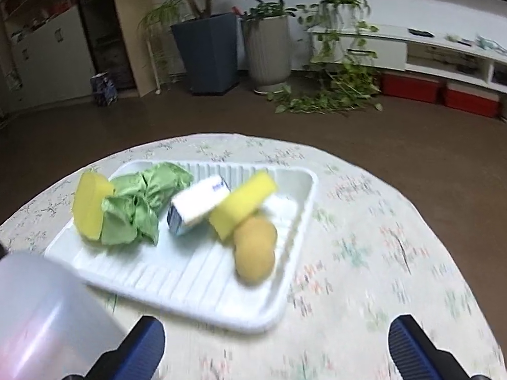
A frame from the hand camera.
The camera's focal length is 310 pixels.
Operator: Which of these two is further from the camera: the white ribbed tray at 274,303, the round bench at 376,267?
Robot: Of the white ribbed tray at 274,303 and the round bench at 376,267, the more remote from the camera is the round bench.
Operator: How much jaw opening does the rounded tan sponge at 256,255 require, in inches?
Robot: The estimated width of the rounded tan sponge at 256,255 is 1.4in.
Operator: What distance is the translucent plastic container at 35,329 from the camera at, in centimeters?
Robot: The distance between the lens and the translucent plastic container at 35,329 is 11.1cm.
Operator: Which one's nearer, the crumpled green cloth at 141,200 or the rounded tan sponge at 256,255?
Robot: Checking the crumpled green cloth at 141,200 against the rounded tan sponge at 256,255, the one with less depth is the rounded tan sponge.
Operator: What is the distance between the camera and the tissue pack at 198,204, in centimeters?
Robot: In camera coordinates, the tissue pack at 198,204 has a depth of 26.4cm.
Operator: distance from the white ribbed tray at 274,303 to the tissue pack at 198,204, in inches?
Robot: The Euclidean distance from the white ribbed tray at 274,303 to the tissue pack at 198,204 measures 4.3in.
